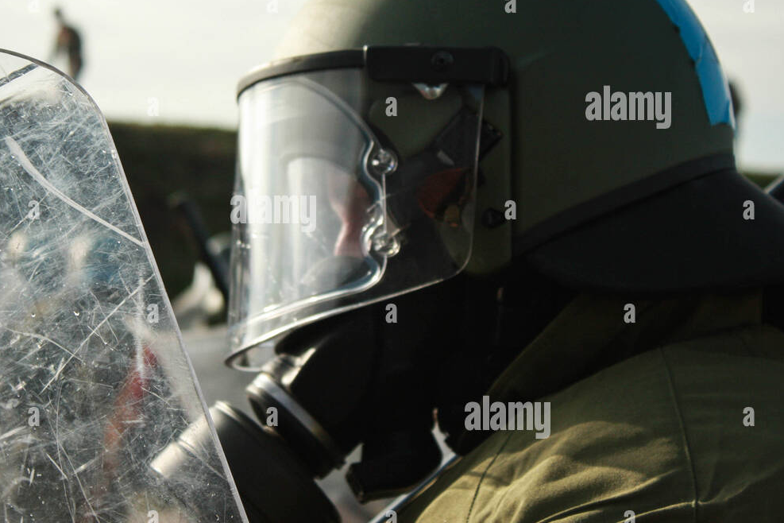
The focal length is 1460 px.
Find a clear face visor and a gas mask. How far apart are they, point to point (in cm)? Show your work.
Clear face visor: pixel (339, 204), depth ≈ 87.6 cm
Gas mask: pixel (345, 273), depth ≈ 86.3 cm
Offset across the image ≈ 4.1 cm
Depth offset = 87.6 − 86.3 = 1.3 cm
Straight-line distance = √(offset across the image² + depth offset²) = √(4.1² + 1.3²) = 4.3 cm
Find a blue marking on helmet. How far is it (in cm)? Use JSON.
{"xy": [677, 18], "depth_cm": 85.2}
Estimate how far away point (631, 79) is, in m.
0.834
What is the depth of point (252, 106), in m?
0.921
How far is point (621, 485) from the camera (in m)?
0.697
